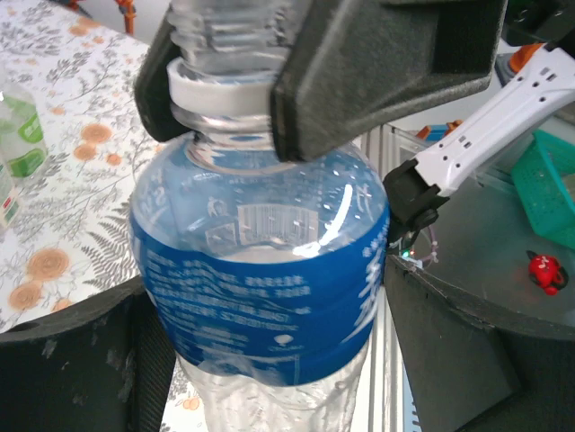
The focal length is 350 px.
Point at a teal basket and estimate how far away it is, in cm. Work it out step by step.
Position in the image: (549, 180)
Endpoints: (517, 190), (567, 190)
Apparent size = 567 − 517 = 50 px
True size ≈ 10.4 cm
Depth = focal length × true size ÷ apparent size = 350 × 10.4 ÷ 50 = 72.8 cm
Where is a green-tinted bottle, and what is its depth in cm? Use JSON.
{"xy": [25, 135], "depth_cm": 39.0}
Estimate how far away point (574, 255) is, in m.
0.743
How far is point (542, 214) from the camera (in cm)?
71.6
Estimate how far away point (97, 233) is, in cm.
44.0
